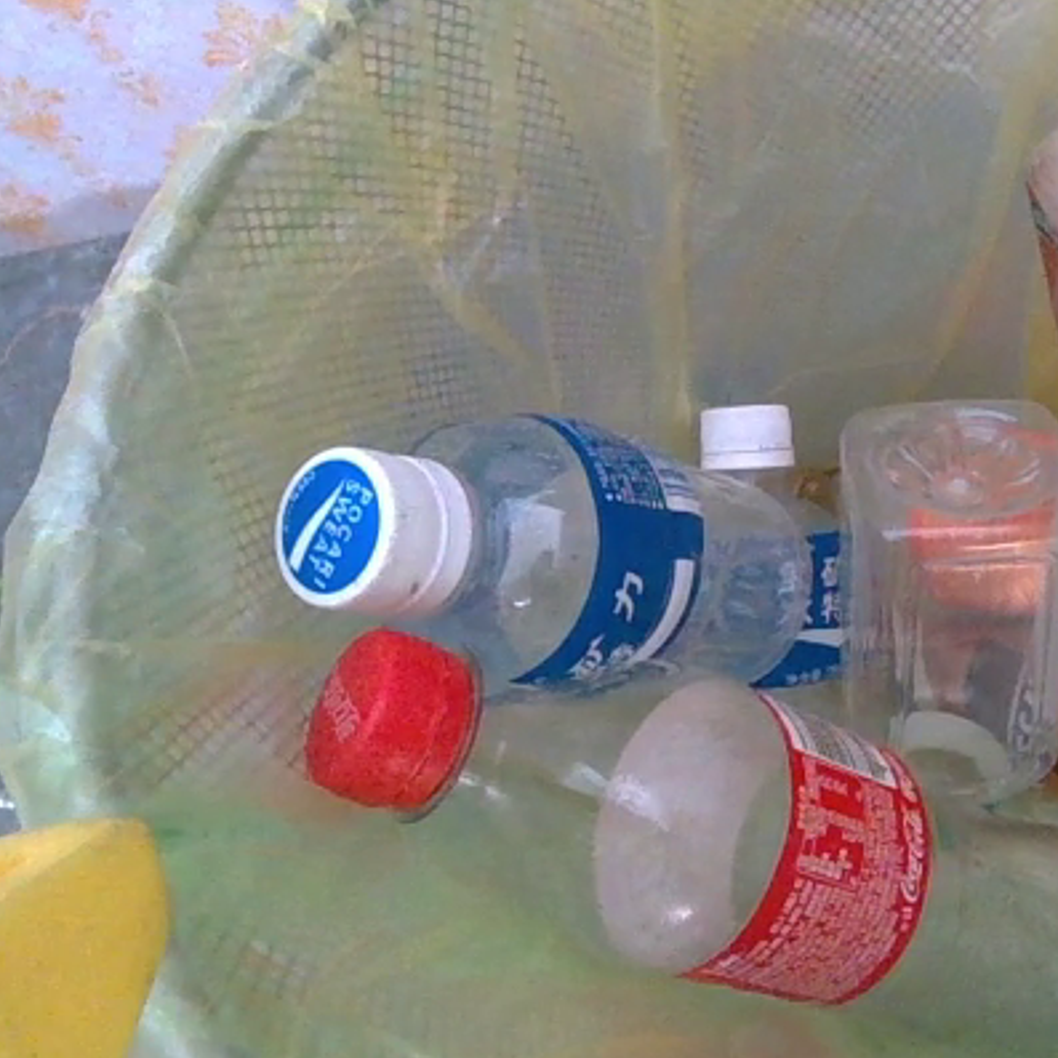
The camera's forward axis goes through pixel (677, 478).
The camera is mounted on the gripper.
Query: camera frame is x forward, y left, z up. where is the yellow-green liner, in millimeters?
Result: (251, 15, 75)
